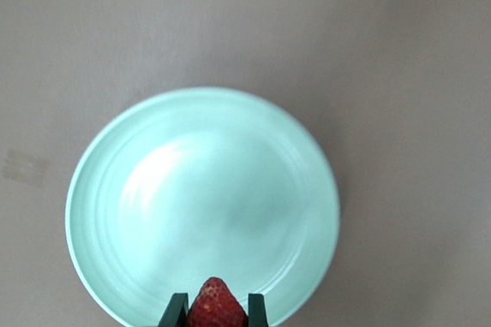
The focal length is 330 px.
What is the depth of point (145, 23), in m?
0.234
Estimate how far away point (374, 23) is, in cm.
24.7
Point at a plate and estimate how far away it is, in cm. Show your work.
Position in the image: (106, 234)
Edges: (65, 209), (339, 204)
Apparent span = √((339 − 65)² + (209 − 204)²) = 274 px
Physical span ≈ 19.6 cm
Distance = focal length × physical span / apparent span = 330 × 19.6 / 274 = 23.6 cm
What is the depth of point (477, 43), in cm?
25.7
